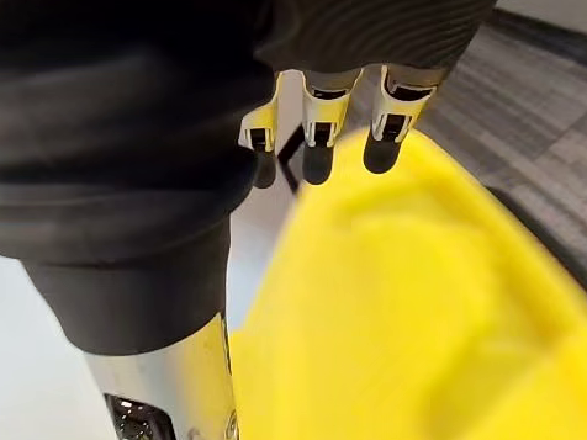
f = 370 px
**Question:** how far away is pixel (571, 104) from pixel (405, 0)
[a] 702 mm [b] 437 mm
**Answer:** a

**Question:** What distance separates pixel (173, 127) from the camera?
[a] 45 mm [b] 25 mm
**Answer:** a

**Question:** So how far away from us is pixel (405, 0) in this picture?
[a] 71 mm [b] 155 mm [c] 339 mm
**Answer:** a

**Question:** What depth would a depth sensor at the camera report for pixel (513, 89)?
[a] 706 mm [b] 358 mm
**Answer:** a

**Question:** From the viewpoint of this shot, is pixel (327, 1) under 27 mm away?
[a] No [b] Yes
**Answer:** a

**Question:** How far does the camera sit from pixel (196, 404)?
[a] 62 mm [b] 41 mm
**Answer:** a

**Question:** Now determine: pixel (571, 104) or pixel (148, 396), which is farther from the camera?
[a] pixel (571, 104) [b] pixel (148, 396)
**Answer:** a

